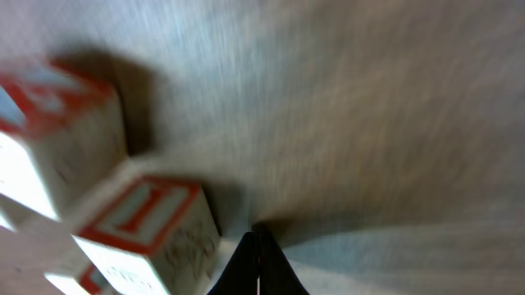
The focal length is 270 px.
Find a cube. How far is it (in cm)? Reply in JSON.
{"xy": [62, 144], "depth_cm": 6.6}
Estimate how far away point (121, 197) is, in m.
0.085
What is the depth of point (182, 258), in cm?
7.9
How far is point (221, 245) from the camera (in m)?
0.108
